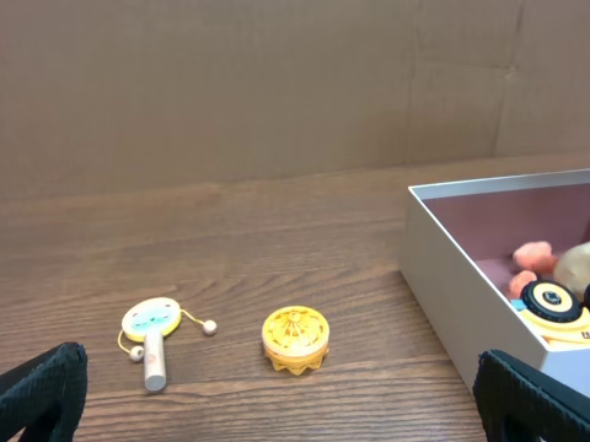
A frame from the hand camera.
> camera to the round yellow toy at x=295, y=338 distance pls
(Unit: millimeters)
298 millimeters
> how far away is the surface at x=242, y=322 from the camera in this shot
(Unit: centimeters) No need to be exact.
35 centimeters
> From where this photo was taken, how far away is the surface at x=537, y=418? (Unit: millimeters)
75 millimeters
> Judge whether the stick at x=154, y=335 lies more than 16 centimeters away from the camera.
yes
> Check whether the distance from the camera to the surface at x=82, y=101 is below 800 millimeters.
yes
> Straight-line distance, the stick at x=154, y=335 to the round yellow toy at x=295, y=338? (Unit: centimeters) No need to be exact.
11 centimeters
